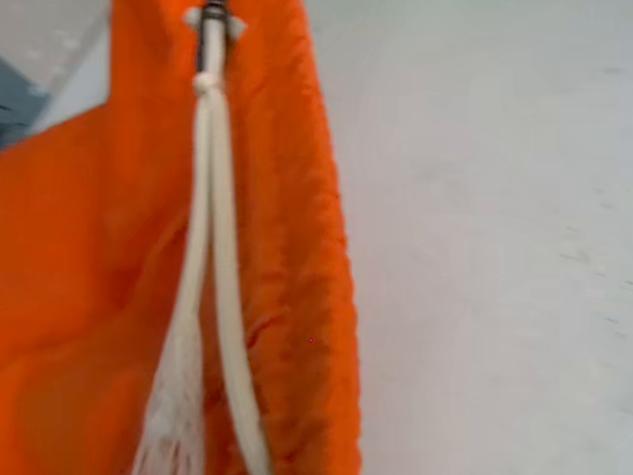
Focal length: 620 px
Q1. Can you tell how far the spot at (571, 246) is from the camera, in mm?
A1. 358

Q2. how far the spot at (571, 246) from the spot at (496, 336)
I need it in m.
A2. 0.065

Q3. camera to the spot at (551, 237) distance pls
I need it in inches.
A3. 14.3

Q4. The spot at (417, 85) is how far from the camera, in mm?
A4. 445

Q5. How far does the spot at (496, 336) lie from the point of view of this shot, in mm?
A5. 354

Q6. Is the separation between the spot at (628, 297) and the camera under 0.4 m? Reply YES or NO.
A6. YES

